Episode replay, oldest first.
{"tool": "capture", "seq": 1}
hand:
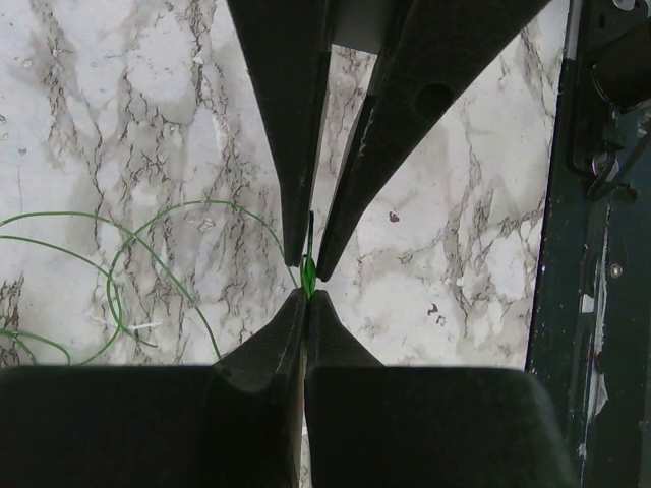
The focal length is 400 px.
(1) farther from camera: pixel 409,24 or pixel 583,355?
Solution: Pixel 583,355.
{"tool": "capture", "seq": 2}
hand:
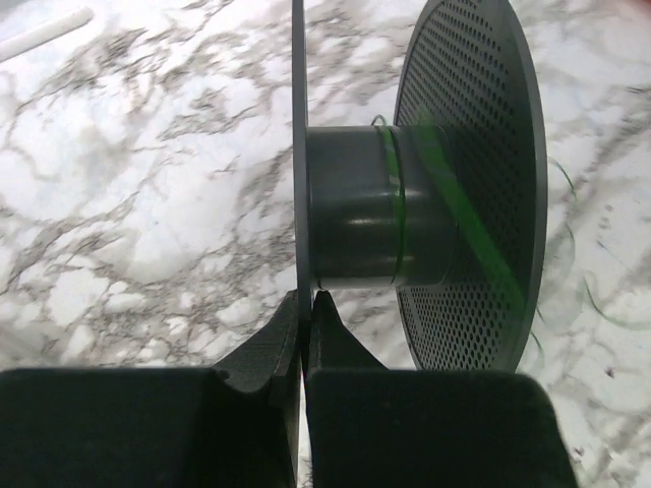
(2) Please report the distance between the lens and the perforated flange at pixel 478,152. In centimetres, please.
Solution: 14.9cm.
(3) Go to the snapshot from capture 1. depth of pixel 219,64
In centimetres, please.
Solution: 29.3cm.
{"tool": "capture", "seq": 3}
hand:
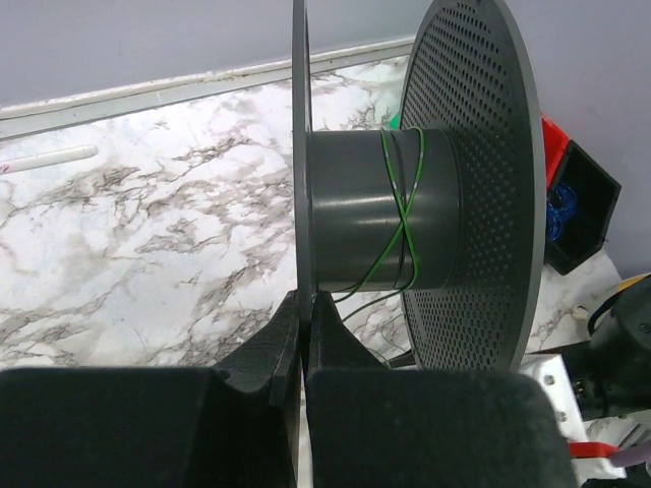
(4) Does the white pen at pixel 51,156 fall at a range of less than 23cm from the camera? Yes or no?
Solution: No.
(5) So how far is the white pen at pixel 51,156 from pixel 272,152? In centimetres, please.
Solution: 25.4cm.
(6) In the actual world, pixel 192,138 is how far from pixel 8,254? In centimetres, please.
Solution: 23.4cm.
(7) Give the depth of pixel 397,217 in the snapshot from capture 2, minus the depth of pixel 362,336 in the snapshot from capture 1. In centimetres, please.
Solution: -13.4cm.
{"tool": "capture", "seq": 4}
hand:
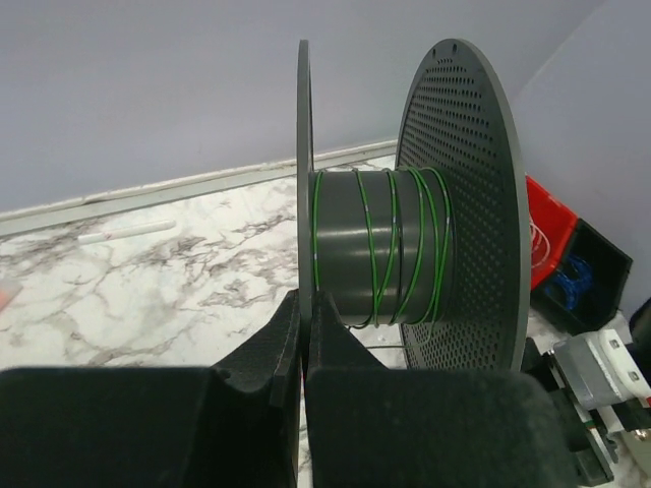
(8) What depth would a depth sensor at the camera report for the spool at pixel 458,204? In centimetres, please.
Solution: 16.3cm.
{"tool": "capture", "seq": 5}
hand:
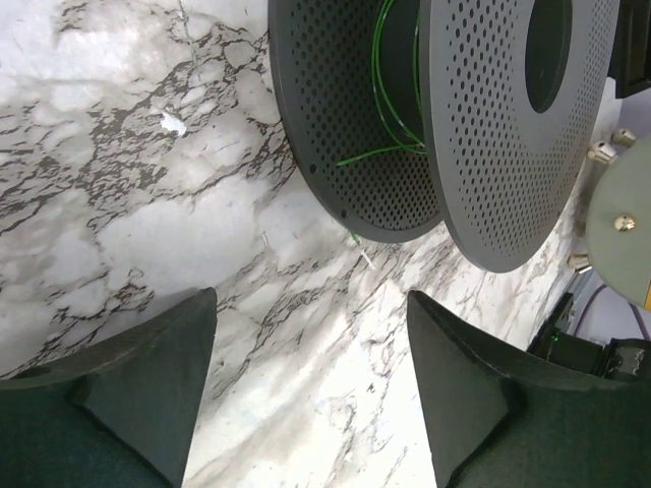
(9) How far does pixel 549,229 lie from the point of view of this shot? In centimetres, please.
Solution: 22.0cm.
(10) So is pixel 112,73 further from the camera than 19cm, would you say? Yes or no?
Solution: No.
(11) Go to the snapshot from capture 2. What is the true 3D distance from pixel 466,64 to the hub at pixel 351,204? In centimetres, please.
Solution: 7.0cm.
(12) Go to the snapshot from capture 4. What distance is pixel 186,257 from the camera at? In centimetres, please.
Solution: 56.7cm.
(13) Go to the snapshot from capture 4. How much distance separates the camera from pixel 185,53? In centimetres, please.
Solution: 43.2cm.
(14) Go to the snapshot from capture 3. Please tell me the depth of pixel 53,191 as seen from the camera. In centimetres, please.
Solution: 43.1cm.
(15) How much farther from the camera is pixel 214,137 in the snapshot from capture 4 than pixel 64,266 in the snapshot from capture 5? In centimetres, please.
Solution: 45.8cm.
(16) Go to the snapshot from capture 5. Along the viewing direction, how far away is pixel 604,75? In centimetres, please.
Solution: 22.9cm.
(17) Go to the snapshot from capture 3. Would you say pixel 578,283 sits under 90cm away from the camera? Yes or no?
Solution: Yes.
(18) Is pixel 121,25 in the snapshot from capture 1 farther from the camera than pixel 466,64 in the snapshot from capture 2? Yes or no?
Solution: Yes.
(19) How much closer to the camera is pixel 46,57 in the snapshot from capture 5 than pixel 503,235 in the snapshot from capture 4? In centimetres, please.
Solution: 2.8cm.
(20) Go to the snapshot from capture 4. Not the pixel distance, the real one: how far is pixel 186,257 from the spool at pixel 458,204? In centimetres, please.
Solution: 47.8cm.
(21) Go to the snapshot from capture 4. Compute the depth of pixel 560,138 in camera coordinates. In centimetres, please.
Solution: 80.2cm.
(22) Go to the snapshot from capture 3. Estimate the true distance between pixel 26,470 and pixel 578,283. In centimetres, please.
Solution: 78.0cm.
